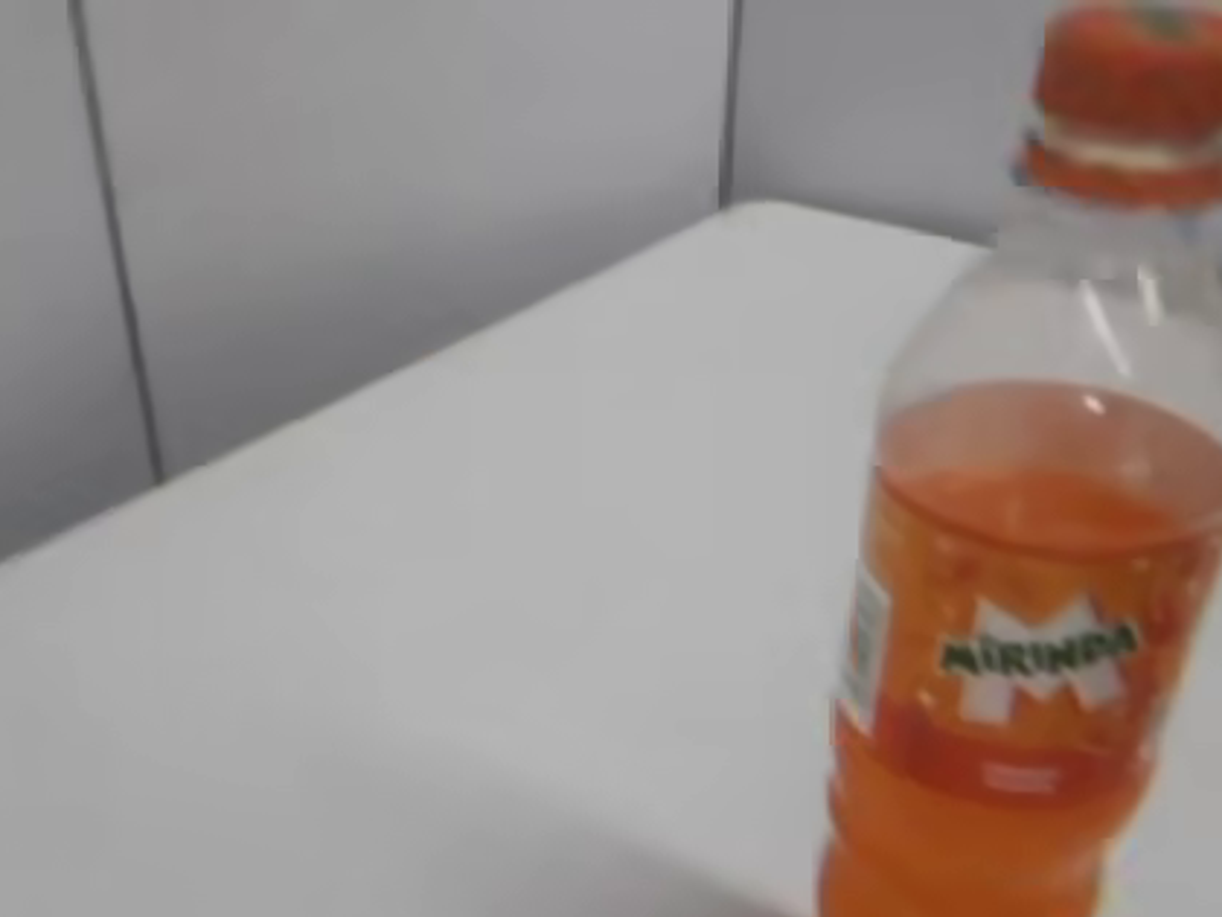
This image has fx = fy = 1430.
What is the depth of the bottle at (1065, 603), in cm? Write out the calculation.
Physical size ~ 5.5 cm
Edges: (856, 572), (1193, 623)
Size in the image = sqrt((1193 - 856)**2 + (623 - 572)**2) = 341 px
Distance from the camera = focal length * physical size / size in the image = 1430 * 5.5 / 341 = 23.1 cm
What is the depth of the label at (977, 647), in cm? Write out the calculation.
Physical size ~ 5.4 cm
Edges: (851, 629), (1177, 676)
Size in the image = sqrt((1177 - 851)**2 + (676 - 629)**2) = 329 px
Distance from the camera = focal length * physical size / size in the image = 1430 * 5.4 / 329 = 23.5 cm
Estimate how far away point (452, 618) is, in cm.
48.3
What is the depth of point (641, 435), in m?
0.597
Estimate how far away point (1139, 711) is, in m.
0.238
